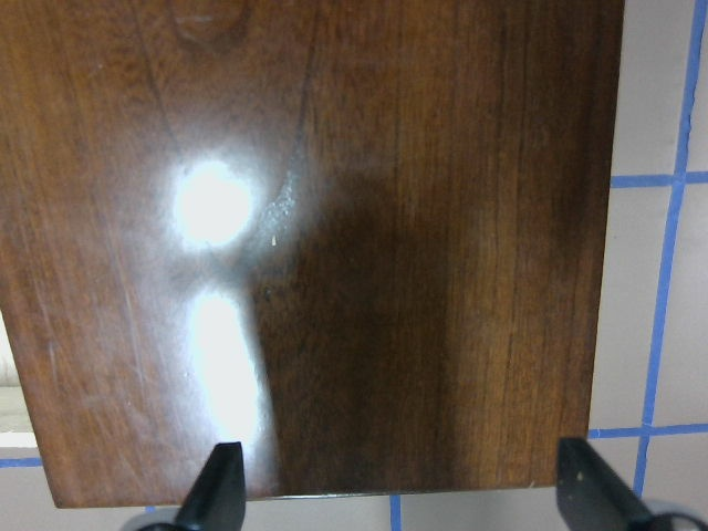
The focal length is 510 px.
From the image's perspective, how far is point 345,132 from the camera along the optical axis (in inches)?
7.87

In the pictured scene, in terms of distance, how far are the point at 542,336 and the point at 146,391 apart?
0.586 feet

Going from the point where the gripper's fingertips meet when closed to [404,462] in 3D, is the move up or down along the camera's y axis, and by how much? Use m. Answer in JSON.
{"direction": "down", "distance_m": 0.036}

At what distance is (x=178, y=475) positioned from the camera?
0.245 meters

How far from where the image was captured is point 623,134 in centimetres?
40.8

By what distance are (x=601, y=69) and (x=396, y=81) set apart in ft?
0.255

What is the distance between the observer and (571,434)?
0.240 metres

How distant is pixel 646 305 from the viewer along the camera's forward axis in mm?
452

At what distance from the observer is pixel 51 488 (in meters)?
0.246

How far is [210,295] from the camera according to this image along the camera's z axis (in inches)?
8.62

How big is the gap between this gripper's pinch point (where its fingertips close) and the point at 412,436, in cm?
8.4

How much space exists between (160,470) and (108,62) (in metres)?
0.181

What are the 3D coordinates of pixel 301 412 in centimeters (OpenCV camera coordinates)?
(-2.6, 6.6, 23.6)

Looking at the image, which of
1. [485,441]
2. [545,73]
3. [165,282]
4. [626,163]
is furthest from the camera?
[626,163]

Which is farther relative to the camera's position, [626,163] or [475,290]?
[626,163]

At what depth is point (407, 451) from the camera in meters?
0.243

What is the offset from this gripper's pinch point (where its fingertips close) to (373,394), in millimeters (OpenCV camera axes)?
(-5, 0, 73)

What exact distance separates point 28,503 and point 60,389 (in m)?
0.385

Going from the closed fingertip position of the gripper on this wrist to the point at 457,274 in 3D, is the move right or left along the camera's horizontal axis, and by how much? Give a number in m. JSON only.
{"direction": "right", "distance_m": 0.030}

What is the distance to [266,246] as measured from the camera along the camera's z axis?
213 mm

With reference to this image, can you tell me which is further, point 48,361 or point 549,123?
point 48,361

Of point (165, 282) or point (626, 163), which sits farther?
point (626, 163)

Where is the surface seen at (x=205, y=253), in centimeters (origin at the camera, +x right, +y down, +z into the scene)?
(-6.3, -0.6, 21.4)

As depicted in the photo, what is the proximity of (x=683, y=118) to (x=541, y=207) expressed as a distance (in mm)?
285

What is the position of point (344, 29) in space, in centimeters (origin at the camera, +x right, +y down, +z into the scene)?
(-0.5, -8.8, 19.0)

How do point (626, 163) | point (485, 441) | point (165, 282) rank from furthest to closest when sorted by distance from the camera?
point (626, 163), point (485, 441), point (165, 282)

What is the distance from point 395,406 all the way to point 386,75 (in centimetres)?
14.3
